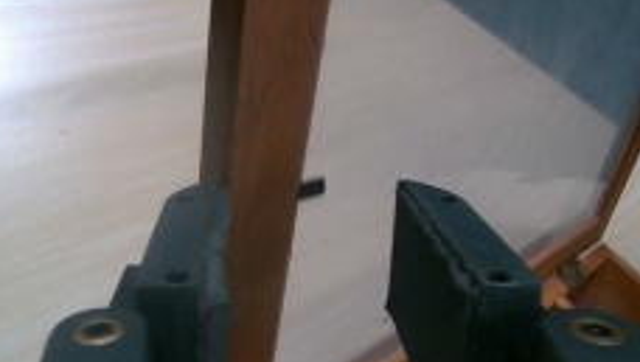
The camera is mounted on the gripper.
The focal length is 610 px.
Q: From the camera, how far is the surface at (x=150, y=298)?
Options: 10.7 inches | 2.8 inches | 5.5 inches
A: 2.8 inches
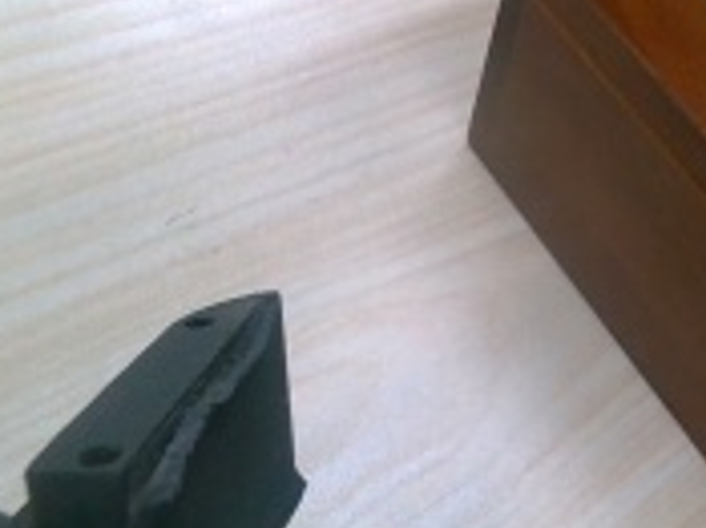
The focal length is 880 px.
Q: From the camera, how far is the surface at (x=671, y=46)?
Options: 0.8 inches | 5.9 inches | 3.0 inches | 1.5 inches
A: 5.9 inches
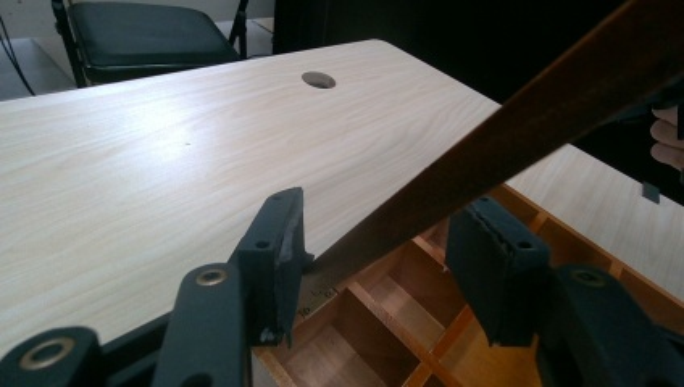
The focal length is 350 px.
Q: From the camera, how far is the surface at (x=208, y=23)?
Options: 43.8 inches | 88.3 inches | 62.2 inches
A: 43.8 inches
